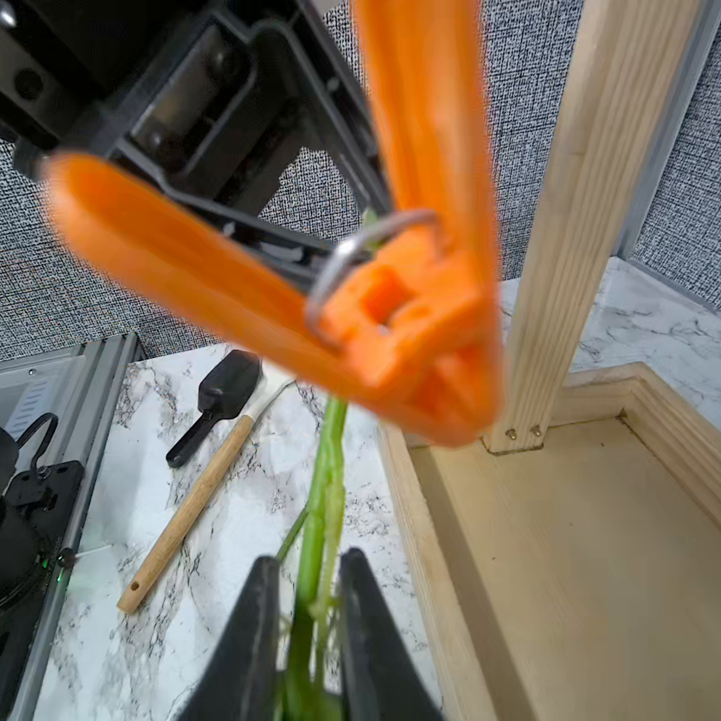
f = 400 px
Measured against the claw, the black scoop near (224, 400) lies left.
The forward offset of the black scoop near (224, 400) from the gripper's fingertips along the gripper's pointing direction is three hundred seven millimetres.
